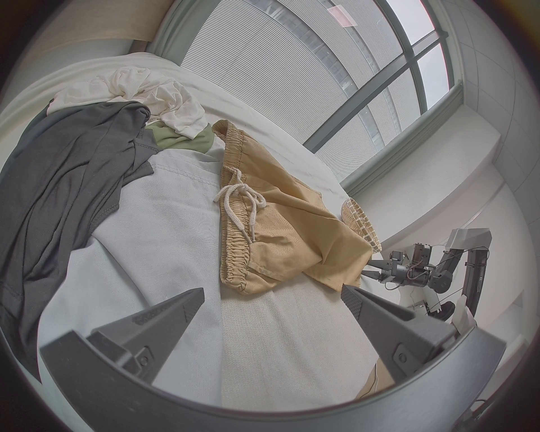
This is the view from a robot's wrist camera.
depth of point (310, 277)
In millimetres, please.
266 mm
depth of point (211, 286)
In millimetres, please.
137 mm
depth of point (198, 318)
In millimetres, please.
107 mm
depth of point (303, 283)
In millimetres, please.
246 mm
depth of point (187, 108)
In millimetres, please.
231 mm
depth of point (371, 284)
In millimetres, please.
443 mm
How far does point (310, 277) sit from point (211, 286), in millimetres?
197 mm
How far into the scene is point (145, 232), counting from the camera, in millimetres?
105 mm
